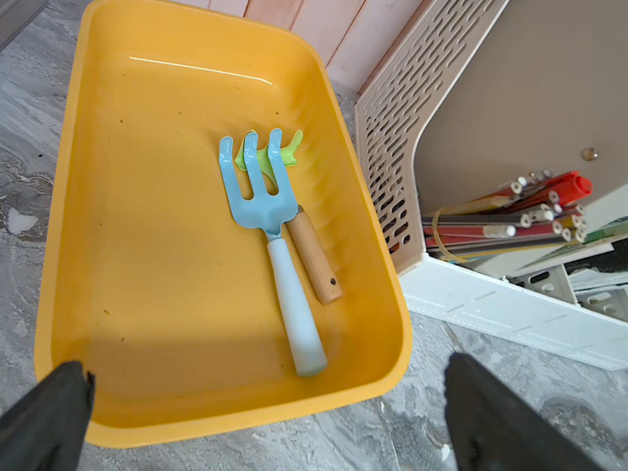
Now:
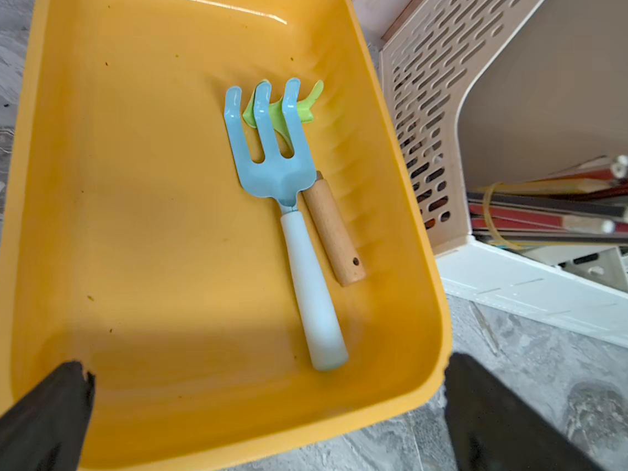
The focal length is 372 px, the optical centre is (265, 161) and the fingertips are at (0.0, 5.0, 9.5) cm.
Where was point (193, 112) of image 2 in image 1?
[193, 158]
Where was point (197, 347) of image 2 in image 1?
[195, 354]
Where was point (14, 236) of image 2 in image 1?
[54, 259]
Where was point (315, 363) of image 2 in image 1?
[298, 368]
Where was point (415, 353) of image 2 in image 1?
[383, 354]
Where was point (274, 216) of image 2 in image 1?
[262, 243]
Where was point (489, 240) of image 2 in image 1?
[440, 256]
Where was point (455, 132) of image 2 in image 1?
[412, 169]
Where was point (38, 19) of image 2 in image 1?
[73, 89]
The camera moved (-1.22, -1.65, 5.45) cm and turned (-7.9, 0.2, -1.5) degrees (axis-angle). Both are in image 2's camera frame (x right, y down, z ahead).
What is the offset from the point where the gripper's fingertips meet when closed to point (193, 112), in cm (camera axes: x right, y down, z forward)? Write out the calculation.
Match in image 1: (193, 158)
Lens distortion: small
With the camera's turn undone = (193, 158) rotated by (7.9, -0.2, 1.5) degrees = (192, 104)
Parallax in y = 104 - 112 = -8 px, too small to triangulate
Depth ≈ 31.0 cm
Right of the camera ≈ -6.0 cm
Down from the camera ≈ -3.8 cm
From the fingertips = (right, down, depth) - fingertips = (-6.0, -3.8, 31.0) - (0.0, 5.0, 9.5) = (-6.0, -8.8, 21.5) cm
Would the fingertips close on that exact spot? no
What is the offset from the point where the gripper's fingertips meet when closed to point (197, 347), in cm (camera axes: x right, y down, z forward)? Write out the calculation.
Match in image 1: (195, 354)
Lens distortion: small
With the camera's turn undone = (195, 354) rotated by (7.9, -0.2, 1.5) degrees = (194, 291)
Parallax in y = 291 - 347 = -56 px
Pixels from centre = 291 - 161 = 130 px
Depth = (focal length × move down - pixels from centre × move ahead) / parallax = (372 × (-1.65) - 130 × 5.45) / (-56) = (-613.8 - 708.5) / (-56) = -1322.3 / (-56) = 23.6 cm
Right of the camera ≈ -4.3 cm
Down from the camera ≈ 11.0 cm
From the fingertips = (right, down, depth) - fingertips = (-4.3, 11.0, 23.6) - (0.0, 5.0, 9.5) = (-4.3, 6.0, 14.1) cm
Would the fingertips close on that exact spot? no
